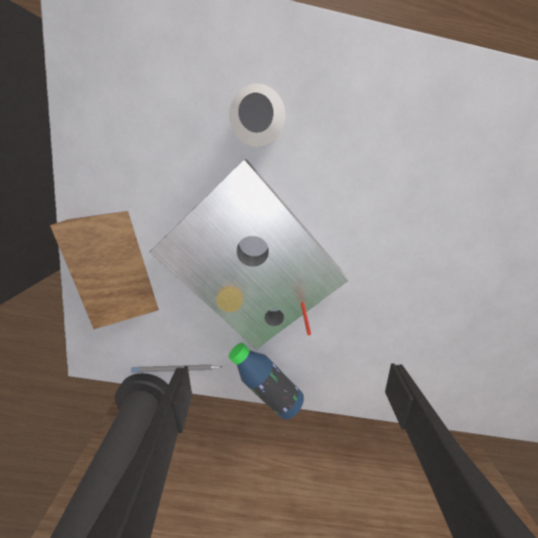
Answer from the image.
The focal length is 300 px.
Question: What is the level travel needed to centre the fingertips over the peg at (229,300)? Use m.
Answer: approximately 0.105 m

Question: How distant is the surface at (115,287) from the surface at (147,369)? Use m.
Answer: approximately 0.151 m

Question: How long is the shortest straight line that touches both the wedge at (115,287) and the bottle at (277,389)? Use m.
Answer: approximately 0.123 m

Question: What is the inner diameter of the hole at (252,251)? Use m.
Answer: approximately 0.041 m

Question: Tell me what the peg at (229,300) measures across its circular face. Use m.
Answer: approximately 0.034 m

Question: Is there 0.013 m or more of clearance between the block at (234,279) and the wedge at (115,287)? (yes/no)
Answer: yes

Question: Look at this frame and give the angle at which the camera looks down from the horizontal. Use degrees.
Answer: approximately 68 deg

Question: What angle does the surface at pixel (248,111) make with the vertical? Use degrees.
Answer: approximately 90 deg

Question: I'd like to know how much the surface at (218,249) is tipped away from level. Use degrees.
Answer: approximately 0 deg

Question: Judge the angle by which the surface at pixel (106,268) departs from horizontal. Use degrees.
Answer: approximately 23 deg

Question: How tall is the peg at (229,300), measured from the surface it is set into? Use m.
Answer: approximately 0.008 m

